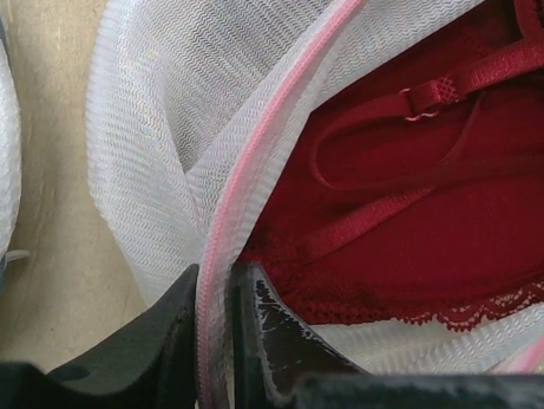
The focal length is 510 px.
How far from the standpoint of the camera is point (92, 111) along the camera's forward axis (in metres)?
0.145

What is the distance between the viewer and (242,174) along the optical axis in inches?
4.72

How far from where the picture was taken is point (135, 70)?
0.139 m

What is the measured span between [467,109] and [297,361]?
10.1cm

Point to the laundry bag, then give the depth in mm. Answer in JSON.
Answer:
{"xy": [216, 52], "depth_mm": 151}

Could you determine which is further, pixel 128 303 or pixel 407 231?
pixel 128 303

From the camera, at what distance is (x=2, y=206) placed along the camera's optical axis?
13.4 cm

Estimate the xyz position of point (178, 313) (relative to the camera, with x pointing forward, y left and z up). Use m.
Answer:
(0.105, 0.020, -0.023)

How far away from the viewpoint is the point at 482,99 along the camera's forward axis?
0.149 m

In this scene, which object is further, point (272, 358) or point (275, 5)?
point (275, 5)

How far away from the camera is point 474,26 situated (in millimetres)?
151

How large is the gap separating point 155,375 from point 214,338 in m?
0.041

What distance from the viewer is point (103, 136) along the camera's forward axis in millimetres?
144

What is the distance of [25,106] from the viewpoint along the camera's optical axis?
16.9cm

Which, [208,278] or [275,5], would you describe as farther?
[275,5]

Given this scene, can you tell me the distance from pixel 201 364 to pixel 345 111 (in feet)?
0.269

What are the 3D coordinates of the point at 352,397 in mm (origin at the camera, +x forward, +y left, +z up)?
(34, -5, -13)

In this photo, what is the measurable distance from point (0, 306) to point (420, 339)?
0.437ft
